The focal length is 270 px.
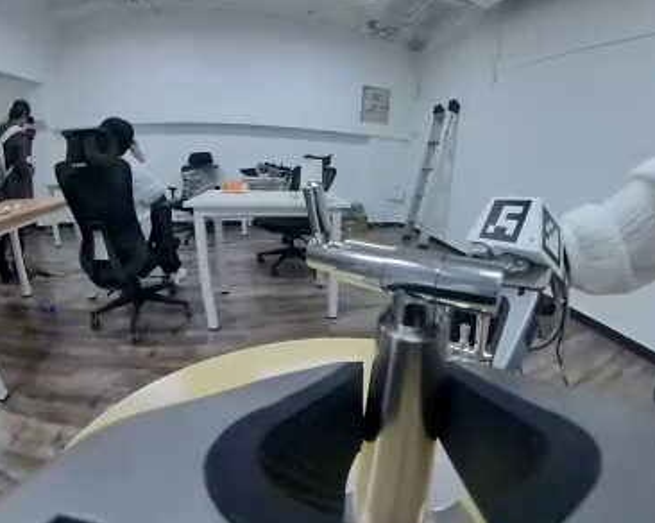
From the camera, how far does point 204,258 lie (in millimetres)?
1497

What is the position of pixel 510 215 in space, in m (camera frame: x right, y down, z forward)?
(0.186, -0.044, 0.232)

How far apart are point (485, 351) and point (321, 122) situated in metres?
4.024

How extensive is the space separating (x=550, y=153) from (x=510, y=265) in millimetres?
2355

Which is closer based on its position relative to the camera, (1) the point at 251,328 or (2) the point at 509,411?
(2) the point at 509,411

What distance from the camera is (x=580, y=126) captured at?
4.323 feet

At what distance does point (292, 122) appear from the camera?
360.3 centimetres

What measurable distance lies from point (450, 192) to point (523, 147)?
1195mm

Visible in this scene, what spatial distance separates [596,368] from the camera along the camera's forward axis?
106.0cm

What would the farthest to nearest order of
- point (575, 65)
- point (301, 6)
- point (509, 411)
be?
point (301, 6) > point (575, 65) > point (509, 411)

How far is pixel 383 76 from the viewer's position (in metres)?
3.478

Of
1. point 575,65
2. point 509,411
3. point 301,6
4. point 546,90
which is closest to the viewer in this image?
point 509,411

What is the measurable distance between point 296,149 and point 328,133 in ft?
1.731

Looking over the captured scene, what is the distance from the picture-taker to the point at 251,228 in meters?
3.812

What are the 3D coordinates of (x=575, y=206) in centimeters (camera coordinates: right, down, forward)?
(188.2, -38.5, 149.4)

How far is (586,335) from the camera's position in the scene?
134.1cm

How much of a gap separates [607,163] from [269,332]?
2584 mm

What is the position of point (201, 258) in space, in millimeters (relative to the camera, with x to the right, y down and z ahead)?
(-691, -5, 1490)

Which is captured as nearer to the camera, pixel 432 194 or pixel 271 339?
pixel 271 339

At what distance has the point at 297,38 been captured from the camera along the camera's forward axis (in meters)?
3.174

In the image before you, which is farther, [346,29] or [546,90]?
[346,29]

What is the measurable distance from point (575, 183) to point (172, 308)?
312.2 cm

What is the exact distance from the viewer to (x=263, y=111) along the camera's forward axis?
350.2 cm
